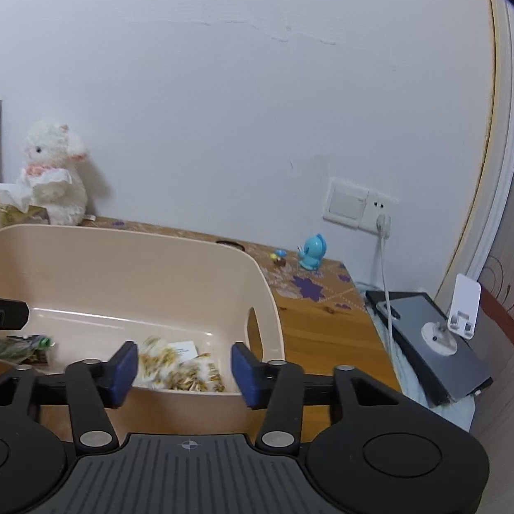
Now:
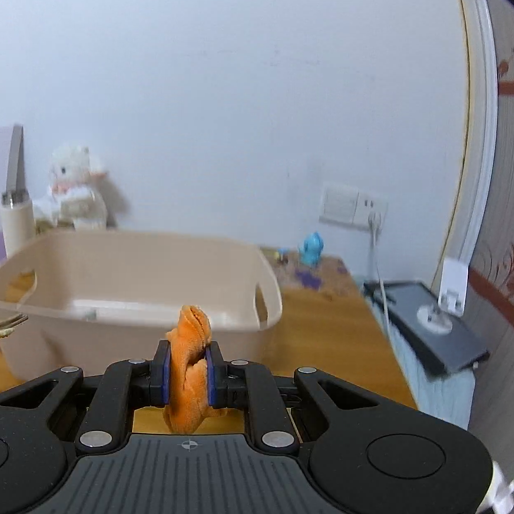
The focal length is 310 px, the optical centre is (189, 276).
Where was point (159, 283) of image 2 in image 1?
[133, 291]
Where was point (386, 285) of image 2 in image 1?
[391, 298]
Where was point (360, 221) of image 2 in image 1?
[368, 223]
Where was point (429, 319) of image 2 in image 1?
[434, 339]
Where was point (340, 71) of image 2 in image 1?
[358, 56]
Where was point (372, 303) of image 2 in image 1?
[374, 316]
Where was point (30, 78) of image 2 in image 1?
[12, 49]
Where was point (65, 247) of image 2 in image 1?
[24, 243]
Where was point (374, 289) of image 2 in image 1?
[377, 300]
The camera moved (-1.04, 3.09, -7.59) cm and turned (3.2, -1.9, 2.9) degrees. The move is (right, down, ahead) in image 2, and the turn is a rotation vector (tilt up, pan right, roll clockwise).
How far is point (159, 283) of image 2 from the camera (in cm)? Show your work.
In image 1: (133, 291)
Lens distortion: small
Without the rotation = (133, 291) rotated by (-3.2, 1.9, -2.9) degrees = (145, 311)
Shift in y = 311 - 283 = 28 px
Pixels from centre = 311 - 276 = 35 px
Depth = (focal length * move down - pixels from centre * move ahead) / shift = (310 * 3.09 - 35 * (-7.59)) / 28 = (957.9 - (-265.65)) / 28 = 1223.55 / 28 = 43.7 cm
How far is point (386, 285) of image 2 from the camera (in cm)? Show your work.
In image 1: (391, 298)
Lens distortion: too large to triangulate
Depth by eye ~ 64.5 cm
